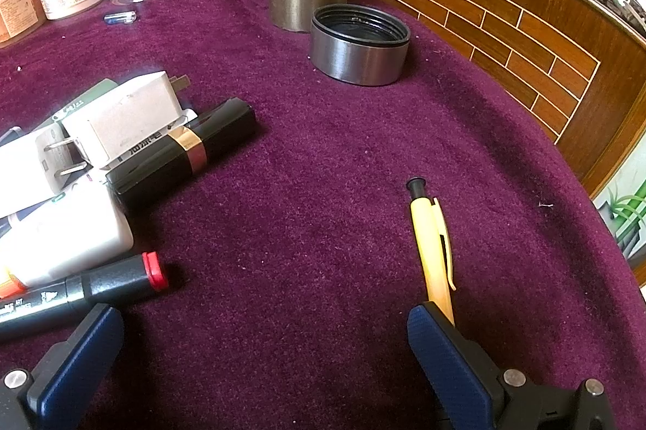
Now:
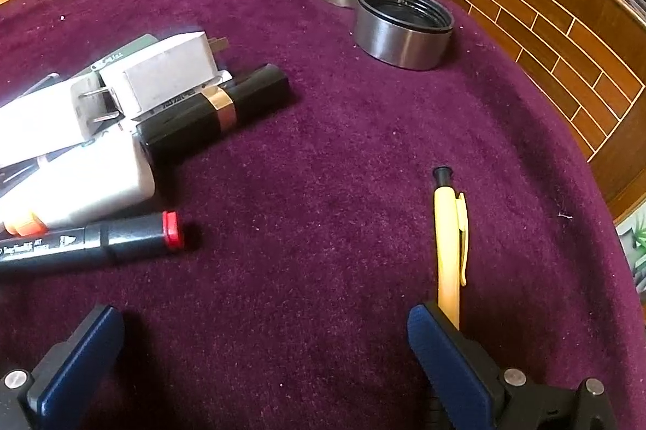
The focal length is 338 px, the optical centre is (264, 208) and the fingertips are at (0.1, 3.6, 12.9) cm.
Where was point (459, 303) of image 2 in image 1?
[451, 308]
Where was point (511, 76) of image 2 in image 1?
[472, 78]
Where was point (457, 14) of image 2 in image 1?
[411, 24]
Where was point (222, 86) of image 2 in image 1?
[188, 125]
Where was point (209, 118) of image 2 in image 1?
[179, 159]
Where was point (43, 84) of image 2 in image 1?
[6, 139]
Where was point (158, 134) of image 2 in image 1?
[129, 181]
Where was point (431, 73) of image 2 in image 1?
[393, 87]
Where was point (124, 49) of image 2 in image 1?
[84, 97]
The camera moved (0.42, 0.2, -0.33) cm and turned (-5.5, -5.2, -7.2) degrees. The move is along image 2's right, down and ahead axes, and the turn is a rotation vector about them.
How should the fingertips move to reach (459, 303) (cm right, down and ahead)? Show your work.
In image 1: (451, 308)
Lens distortion: too large to triangulate
Depth ≈ 10.8 cm
Right of the camera ≈ 7.3 cm
Down from the camera ≈ 3.6 cm
Offset = (right, down, depth) − fingertips = (7.3, 3.6, 10.8) − (0.1, 3.6, 12.9) = (7.2, 0.0, -2.1) cm
Between the fingers? no
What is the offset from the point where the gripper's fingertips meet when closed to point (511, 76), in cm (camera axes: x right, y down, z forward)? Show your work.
In image 1: (472, 78)
Lens distortion: too large to triangulate
Depth ≈ 15.6 cm
Right of the camera ≈ 15.4 cm
Down from the camera ≈ -8.3 cm
Offset = (right, down, depth) − fingertips = (15.4, -8.3, 15.6) − (0.1, 3.6, 12.9) = (15.3, -11.9, 2.7) cm
Between the fingers? no
